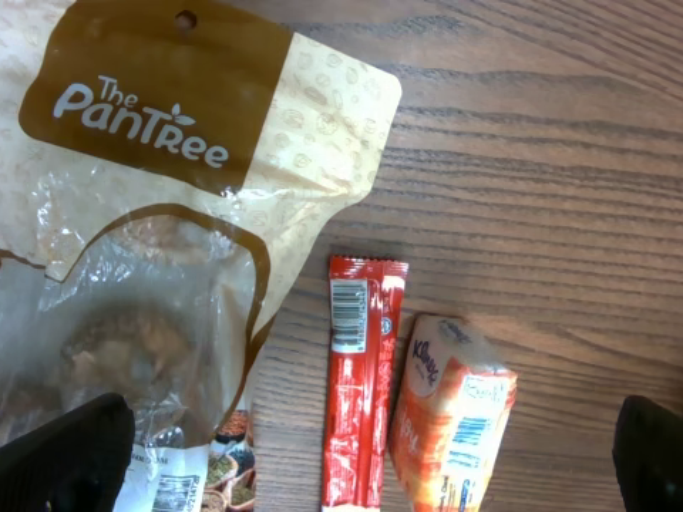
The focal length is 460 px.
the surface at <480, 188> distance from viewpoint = 20.3 cm
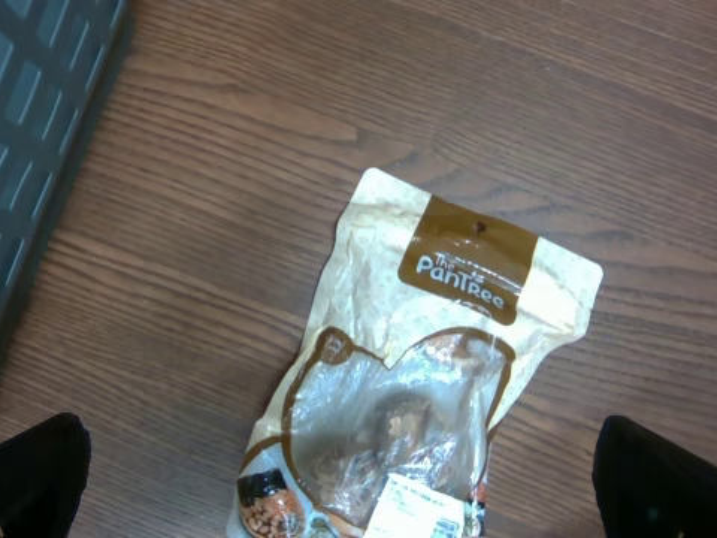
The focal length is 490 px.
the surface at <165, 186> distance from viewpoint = 29.2 cm
